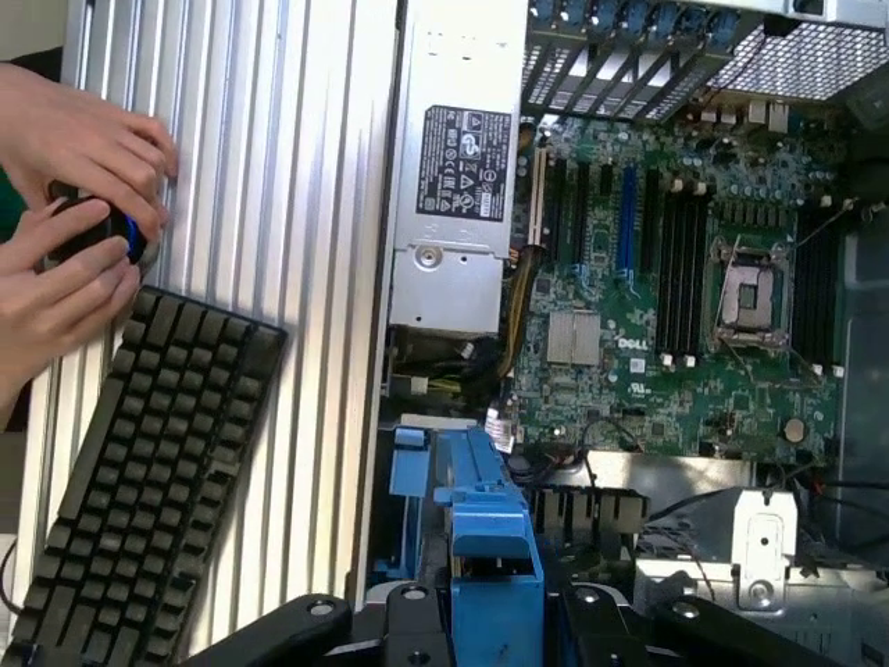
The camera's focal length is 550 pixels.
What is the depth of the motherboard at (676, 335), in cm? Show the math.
Actual size ≈ 29.3 cm
Opposite edges: (672, 455), (685, 122)
Apparent size = √((685 − 672)² + (455 − 122)²) = 333 px
Distance = focal length × actual size ÷ apparent size = 550 × 29.3 ÷ 333 = 48.4 cm
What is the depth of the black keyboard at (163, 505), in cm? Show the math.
Actual size ≈ 12.1 cm
Opposite edges: (72, 472), (218, 526)
Apparent size = √((218 − 72)² + (526 − 472)²) = 156 px
Distance = focal length × actual size ÷ apparent size = 550 × 12.1 ÷ 156 = 42.7 cm
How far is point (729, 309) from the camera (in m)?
0.475
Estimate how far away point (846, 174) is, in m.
0.481
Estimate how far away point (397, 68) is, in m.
0.322
